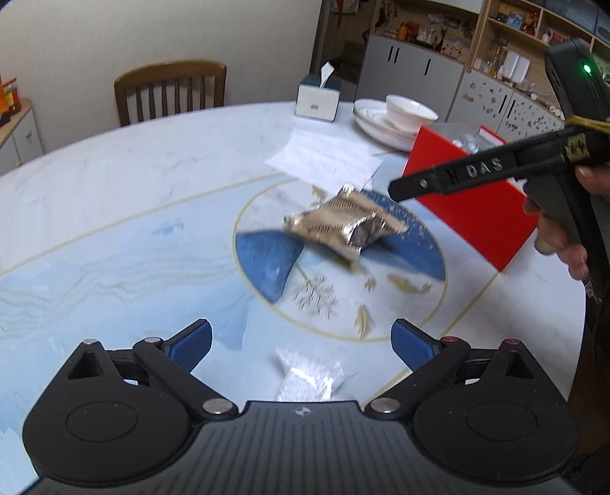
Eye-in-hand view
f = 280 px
**Question:** What's nearer the camera in this picture, the point at (224, 30) or the point at (385, 316)?
(1) the point at (224, 30)
(2) the point at (385, 316)
**Answer:** 2

**Question:** Can you tell how far the point at (194, 133) is from the camera?
(1) 17.8 inches
(2) 37.5 inches
**Answer:** 1

**Question:** How far into the scene is the point at (463, 277), counting from the camera?
(1) 4.4 inches
(2) 19.9 inches
(3) 12.0 inches
(4) 7.3 inches
**Answer:** 3

**Question:** Which sits in front relative to the camera, the point at (185, 30) or the point at (192, 165)?
(1) the point at (192, 165)
(2) the point at (185, 30)
**Answer:** 1

**Question:** Camera-to-point at (125, 257) range?
(1) 21.1 inches
(2) 44.6 inches
(3) 94.5 inches
(4) 9.9 inches
**Answer:** 4

